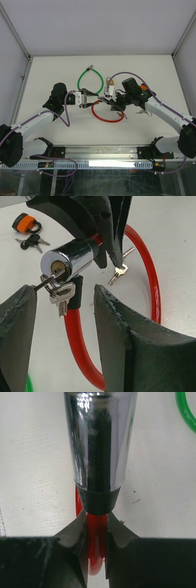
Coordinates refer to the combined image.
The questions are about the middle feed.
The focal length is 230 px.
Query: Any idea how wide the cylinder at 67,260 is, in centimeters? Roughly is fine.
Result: 2
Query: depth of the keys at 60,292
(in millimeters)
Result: 158
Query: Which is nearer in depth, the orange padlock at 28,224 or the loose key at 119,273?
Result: loose key
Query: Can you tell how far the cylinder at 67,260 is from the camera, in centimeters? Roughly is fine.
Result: 15
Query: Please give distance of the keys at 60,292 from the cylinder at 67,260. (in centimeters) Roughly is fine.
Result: 2
